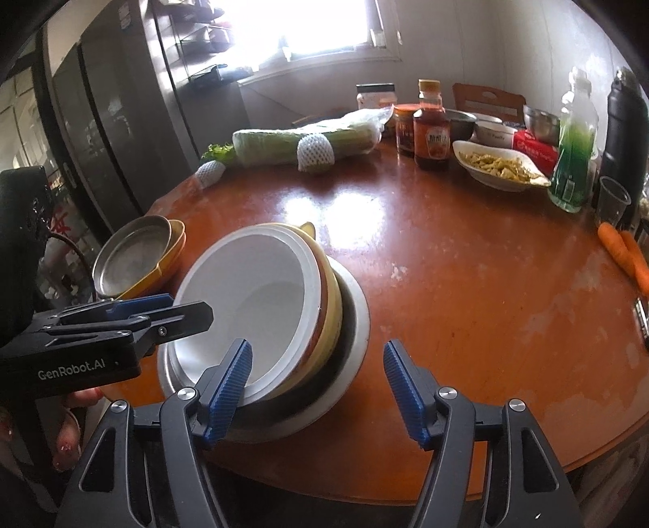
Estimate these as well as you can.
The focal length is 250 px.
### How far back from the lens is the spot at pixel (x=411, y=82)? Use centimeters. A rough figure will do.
97cm from the camera.

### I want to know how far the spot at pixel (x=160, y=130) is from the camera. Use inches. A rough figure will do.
Around 28in.

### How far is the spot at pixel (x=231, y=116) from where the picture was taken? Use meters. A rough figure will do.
Around 1.07m.

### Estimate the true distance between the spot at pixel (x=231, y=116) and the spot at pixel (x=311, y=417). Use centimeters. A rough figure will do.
I'd say 141cm.

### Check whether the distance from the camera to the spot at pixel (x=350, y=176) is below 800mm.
Yes

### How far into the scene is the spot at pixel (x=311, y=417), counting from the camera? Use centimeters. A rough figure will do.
The depth is 10cm.

